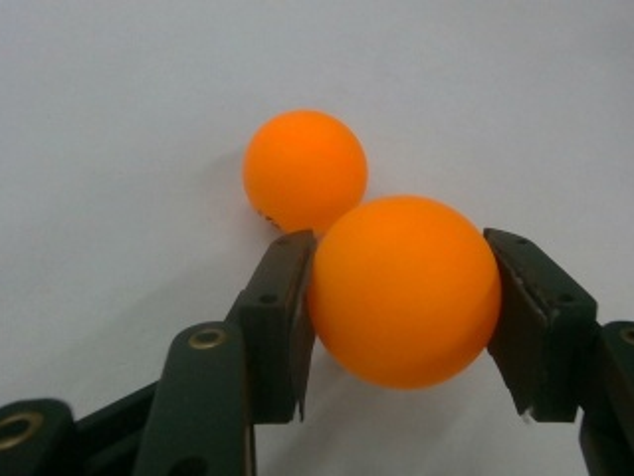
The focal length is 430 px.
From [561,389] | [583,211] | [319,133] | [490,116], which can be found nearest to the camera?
[561,389]

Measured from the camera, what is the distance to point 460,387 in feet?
0.430

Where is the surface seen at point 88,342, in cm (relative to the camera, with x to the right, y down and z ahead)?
(-6.5, 3.0, 12.9)

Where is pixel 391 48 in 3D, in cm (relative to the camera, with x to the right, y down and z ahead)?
(3.9, -9.8, 21.9)

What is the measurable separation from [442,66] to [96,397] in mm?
205

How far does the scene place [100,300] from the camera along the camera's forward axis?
5.35 inches

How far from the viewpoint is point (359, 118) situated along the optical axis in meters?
0.189

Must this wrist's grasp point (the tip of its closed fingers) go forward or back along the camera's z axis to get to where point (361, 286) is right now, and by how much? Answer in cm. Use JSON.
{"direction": "back", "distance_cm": 4.1}

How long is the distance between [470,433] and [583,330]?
0.259ft

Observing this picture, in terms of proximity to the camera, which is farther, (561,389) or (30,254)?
(30,254)

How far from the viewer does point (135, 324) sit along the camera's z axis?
133 mm

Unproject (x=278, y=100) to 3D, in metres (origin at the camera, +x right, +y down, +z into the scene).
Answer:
(-0.016, -0.060, 0.190)

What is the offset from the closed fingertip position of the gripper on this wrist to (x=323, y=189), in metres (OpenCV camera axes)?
(-0.018, -0.022, 0.017)

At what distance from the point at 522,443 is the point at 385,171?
0.355 feet

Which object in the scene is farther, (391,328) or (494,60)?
(494,60)

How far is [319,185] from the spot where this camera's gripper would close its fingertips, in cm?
3.4

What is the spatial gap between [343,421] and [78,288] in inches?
3.52

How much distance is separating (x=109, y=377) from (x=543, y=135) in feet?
0.664

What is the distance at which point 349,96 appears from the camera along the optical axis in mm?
196

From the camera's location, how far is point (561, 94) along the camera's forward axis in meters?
0.217

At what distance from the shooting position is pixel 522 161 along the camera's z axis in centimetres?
18.6

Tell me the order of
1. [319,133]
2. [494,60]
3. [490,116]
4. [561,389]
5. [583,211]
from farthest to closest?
1. [494,60]
2. [490,116]
3. [583,211]
4. [319,133]
5. [561,389]

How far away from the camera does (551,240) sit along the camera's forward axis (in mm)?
165

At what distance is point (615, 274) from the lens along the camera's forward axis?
6.29 inches

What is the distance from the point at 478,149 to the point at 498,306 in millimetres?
131

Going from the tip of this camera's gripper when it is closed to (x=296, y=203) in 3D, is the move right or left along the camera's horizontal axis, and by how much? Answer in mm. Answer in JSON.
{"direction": "left", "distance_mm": 26}

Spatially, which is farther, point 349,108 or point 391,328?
point 349,108
